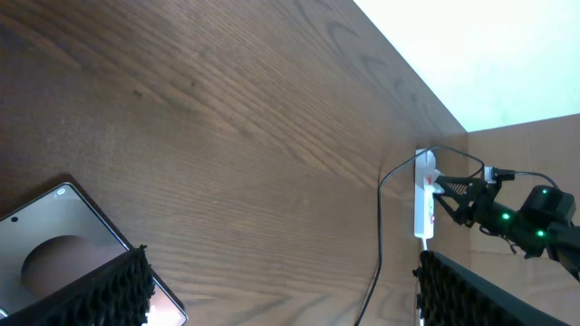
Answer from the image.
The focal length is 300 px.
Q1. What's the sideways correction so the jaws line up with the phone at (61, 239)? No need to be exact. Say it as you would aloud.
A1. left eighteen centimetres

